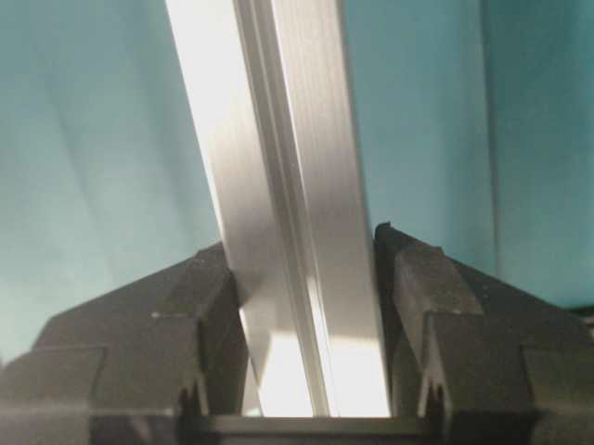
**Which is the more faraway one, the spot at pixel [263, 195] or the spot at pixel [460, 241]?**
My answer is the spot at pixel [460, 241].

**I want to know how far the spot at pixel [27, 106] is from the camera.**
I'd say 44.3 centimetres.

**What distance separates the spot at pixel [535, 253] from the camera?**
The camera is 49.6 centimetres from the spot at pixel [535, 253].

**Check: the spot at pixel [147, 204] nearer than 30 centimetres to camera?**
no

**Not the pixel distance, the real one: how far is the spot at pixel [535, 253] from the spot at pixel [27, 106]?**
Somewhere around 41.3 centimetres.

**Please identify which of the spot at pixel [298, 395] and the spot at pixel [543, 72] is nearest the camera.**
Closer: the spot at pixel [298, 395]

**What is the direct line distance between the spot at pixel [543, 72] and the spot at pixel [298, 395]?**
Straight line: 38.6 centimetres.

